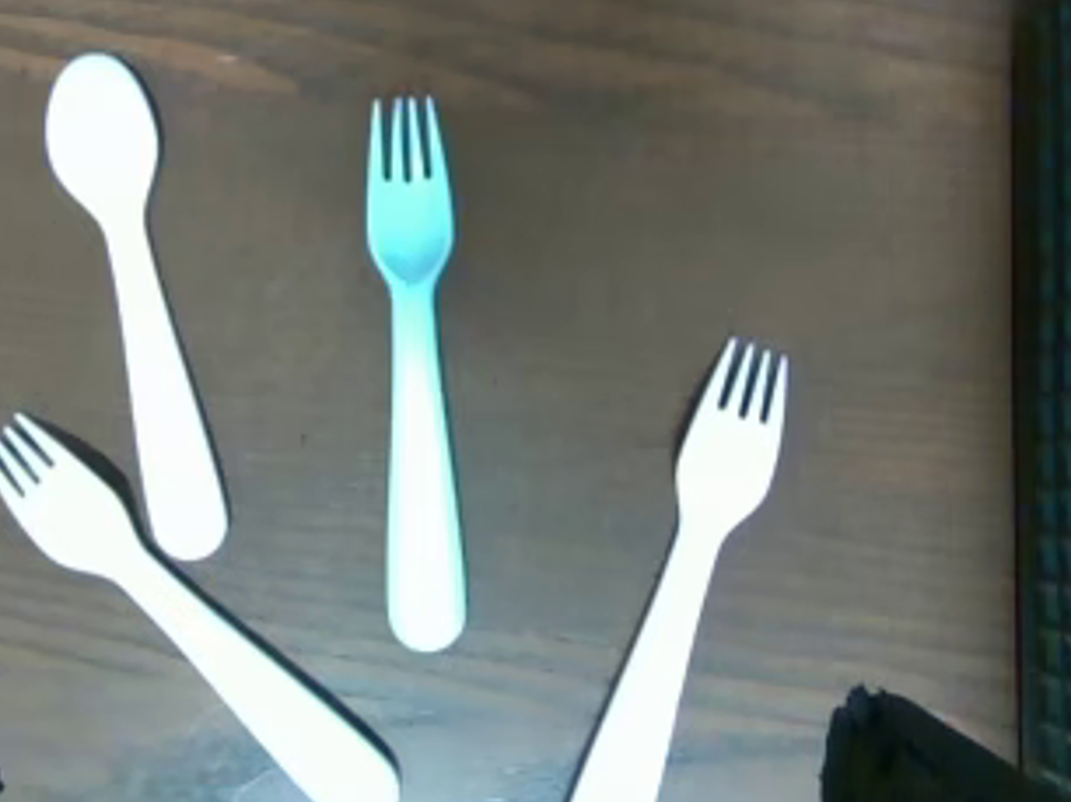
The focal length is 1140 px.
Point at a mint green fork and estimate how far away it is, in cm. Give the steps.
Position in the image: (411, 204)
Opposite edges: (407, 99), (423, 649)
Span in pixels = sqrt((423 - 407)^2 + (649 - 99)^2) = 550 px
Real span: about 16.3 cm
Distance = focal length * real span / span in pixels = 1140 * 16.3 / 550 = 33.8 cm
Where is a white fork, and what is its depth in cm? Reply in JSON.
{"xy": [729, 450], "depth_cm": 32.4}
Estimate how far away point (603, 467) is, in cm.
33.2
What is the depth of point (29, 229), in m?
0.354
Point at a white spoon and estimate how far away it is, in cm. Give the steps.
Position in the image: (99, 127)
Opposite edges: (85, 54), (186, 559)
Span in pixels = sqrt((186 - 85)^2 + (559 - 54)^2) = 515 px
Real span: about 16.0 cm
Distance = focal length * real span / span in pixels = 1140 * 16.0 / 515 = 35.4 cm
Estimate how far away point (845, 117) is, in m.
0.341
